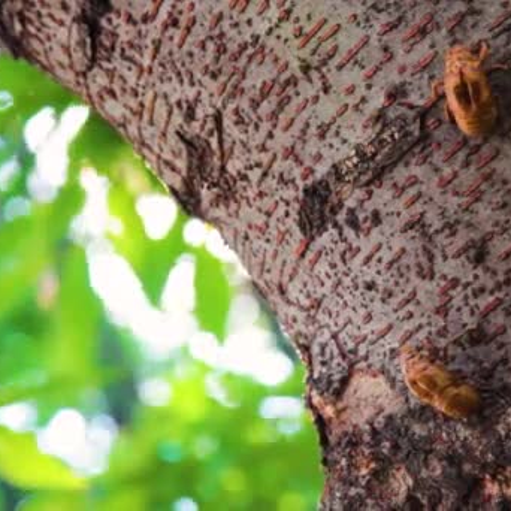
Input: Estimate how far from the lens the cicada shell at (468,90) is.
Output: about 48.8 cm
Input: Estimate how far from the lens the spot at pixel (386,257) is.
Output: about 51.1 cm
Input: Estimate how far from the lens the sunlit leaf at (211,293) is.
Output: about 87.2 cm
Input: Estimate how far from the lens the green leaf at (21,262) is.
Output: about 90.5 cm
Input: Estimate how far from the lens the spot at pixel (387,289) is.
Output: about 51.1 cm
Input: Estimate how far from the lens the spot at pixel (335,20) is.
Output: about 52.9 cm
